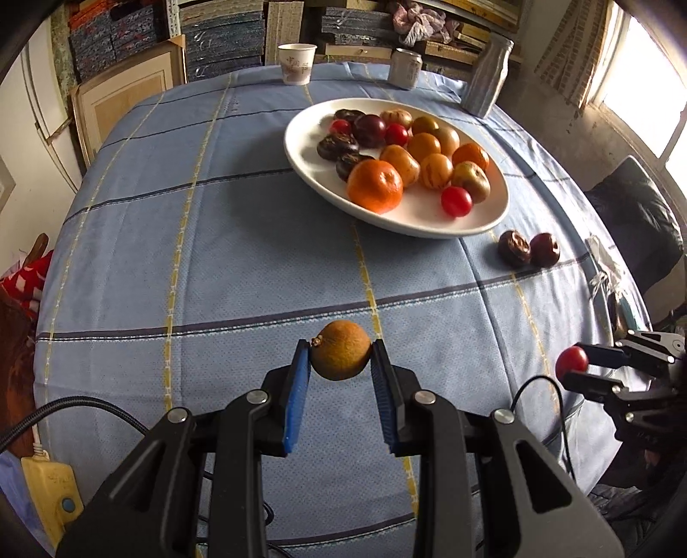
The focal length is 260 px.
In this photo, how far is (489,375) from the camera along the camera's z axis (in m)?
0.178

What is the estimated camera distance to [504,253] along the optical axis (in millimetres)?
229

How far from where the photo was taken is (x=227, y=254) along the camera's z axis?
205mm

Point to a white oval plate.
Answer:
[309, 172]

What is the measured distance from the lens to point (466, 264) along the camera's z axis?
22.7 centimetres

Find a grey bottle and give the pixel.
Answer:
(487,77)

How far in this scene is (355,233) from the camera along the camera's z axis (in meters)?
0.228

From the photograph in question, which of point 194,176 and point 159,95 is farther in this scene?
point 159,95

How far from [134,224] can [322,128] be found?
24.2 centimetres

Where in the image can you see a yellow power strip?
(52, 498)

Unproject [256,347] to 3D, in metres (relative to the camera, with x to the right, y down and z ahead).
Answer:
(-0.057, 0.044, 0.173)

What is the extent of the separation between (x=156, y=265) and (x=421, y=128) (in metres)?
0.333

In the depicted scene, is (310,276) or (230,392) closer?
(230,392)

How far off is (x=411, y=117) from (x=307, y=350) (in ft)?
1.050

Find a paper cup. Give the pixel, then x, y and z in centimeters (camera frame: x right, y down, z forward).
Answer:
(296, 65), at (-7.9, -40.4, 36.1)

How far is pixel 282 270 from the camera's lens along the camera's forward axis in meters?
0.203

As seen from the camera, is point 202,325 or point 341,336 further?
point 202,325

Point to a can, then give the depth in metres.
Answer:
(406, 68), 0.394 metres

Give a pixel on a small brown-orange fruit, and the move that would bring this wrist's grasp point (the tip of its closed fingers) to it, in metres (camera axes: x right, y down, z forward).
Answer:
(340, 356), offset (0.001, -0.003, -0.021)

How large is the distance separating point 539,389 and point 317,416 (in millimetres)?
194

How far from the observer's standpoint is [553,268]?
24.3cm

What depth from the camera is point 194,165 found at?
258 mm

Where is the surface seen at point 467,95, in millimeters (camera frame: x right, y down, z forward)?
(274, -403, 409)
